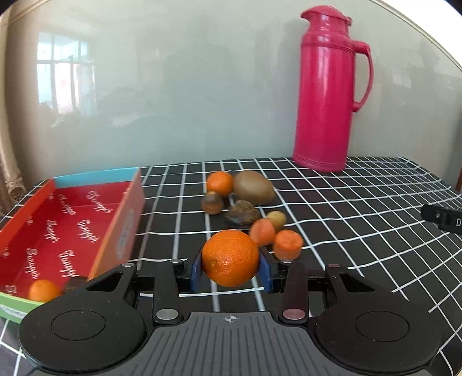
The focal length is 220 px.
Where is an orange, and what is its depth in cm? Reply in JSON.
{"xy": [230, 253], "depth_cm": 12.1}
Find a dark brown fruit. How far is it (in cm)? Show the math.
Pixel: (241, 216)
Endpoints: (230, 225), (253, 205)
Size in pixels = sqrt((253 - 230)**2 + (225 - 205)**2) = 30 px
Real size ~ 3.7 cm
Distance from the camera = focal length * real size / size in pixels = 220 * 3.7 / 30 = 27.1 cm
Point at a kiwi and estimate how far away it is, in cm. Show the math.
Pixel: (251, 187)
Endpoints: (234, 179), (274, 196)
Size in pixels = sqrt((274 - 234)**2 + (196 - 179)**2) = 43 px
Real size ~ 6.4 cm
Distance from the camera = focal length * real size / size in pixels = 220 * 6.4 / 43 = 32.7 cm
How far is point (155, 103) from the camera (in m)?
0.436
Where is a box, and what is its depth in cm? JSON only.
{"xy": [77, 226], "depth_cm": 25.6}
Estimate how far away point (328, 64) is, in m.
0.340
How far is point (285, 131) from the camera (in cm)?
51.2
